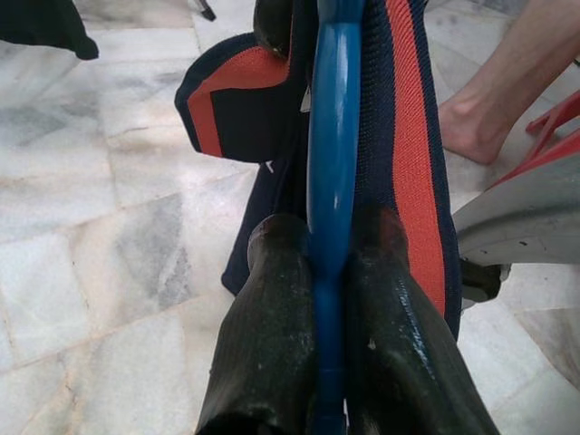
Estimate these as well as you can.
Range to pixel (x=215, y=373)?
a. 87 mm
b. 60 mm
b.
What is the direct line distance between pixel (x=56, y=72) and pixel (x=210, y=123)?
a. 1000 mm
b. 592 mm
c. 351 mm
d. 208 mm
a.
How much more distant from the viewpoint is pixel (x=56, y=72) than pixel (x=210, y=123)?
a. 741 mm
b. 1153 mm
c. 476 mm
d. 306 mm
a.
